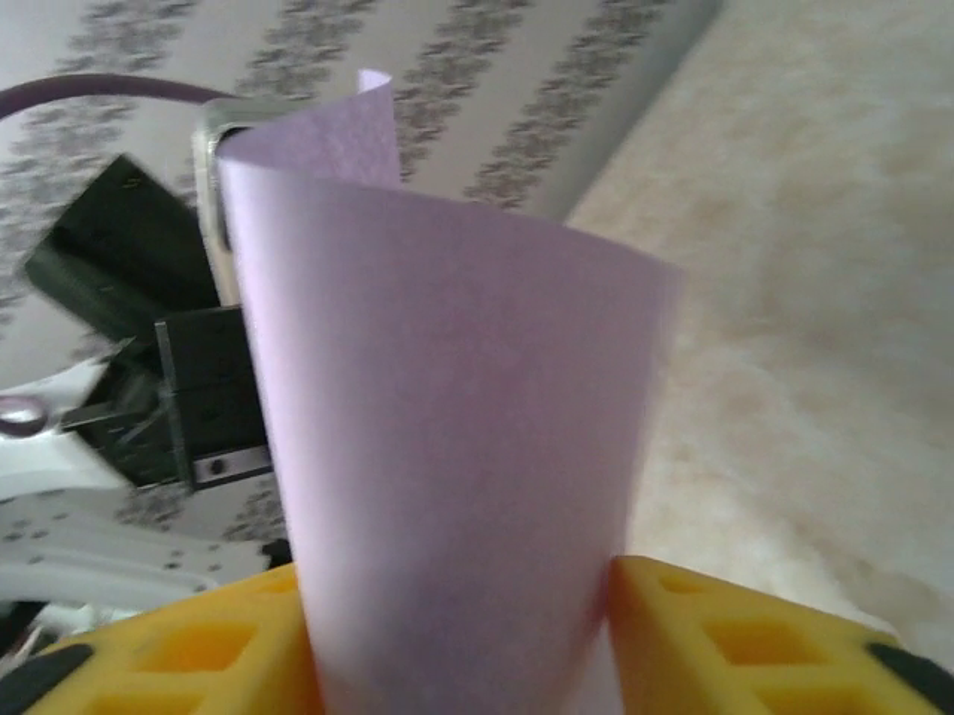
- What's the distance from the claw tips to the paper at [447, 447] in mm? Return JSON.
- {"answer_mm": 36}
